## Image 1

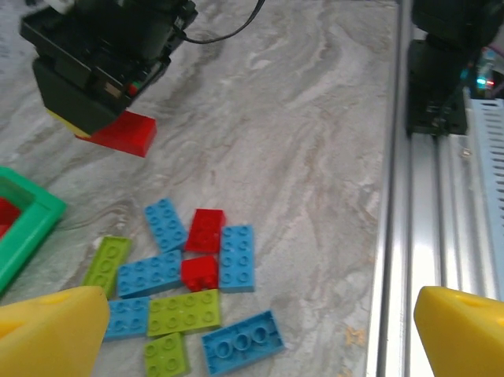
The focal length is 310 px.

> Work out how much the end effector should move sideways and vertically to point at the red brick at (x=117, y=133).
0.122 meters to the left, then 0.001 meters up
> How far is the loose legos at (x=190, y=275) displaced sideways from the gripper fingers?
0.063 meters to the left
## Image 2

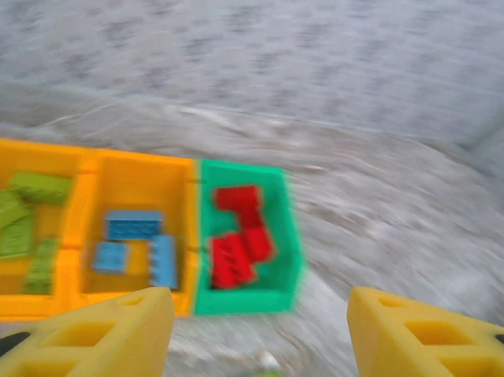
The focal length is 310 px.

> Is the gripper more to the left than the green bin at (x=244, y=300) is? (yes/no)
no
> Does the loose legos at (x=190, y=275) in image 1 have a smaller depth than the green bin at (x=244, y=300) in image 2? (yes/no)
yes
